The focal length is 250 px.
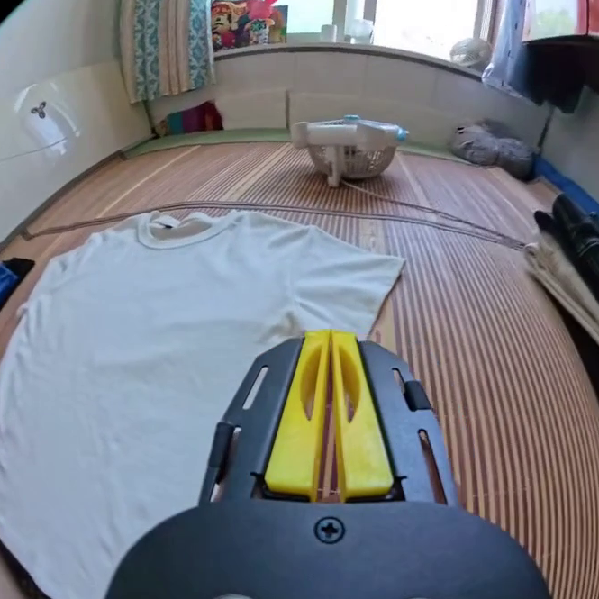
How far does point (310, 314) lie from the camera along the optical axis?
0.30 metres

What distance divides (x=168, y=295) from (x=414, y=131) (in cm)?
152.5

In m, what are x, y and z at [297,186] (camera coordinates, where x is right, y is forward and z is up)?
(-0.010, 0.658, 0.308)

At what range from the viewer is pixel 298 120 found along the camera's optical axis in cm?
129.8

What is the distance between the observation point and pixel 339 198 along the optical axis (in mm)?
591

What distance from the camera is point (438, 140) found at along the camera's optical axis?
1.18 m

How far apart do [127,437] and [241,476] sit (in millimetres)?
258

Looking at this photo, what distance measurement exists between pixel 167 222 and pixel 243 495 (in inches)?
21.54

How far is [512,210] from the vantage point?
608mm

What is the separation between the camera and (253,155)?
0.90 metres

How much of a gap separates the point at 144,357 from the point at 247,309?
0.481ft

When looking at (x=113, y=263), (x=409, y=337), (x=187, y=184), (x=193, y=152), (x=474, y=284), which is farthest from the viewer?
(x=193, y=152)

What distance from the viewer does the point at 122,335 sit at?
1.006 ft

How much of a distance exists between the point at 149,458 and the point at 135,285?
276 millimetres

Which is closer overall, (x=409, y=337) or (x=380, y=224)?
(x=409, y=337)

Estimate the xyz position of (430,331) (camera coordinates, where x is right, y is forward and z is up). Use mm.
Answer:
(163, 287, -36)

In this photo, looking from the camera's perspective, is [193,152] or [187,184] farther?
[193,152]

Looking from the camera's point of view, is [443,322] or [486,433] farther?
[443,322]

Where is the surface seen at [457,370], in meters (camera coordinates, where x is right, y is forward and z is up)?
(0.180, 0.244, -0.078)

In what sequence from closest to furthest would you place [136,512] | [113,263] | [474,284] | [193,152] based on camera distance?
[136,512] → [474,284] → [113,263] → [193,152]

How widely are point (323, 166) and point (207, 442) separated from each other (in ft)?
2.39

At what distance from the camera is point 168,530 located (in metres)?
0.04

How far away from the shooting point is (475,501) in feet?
0.48
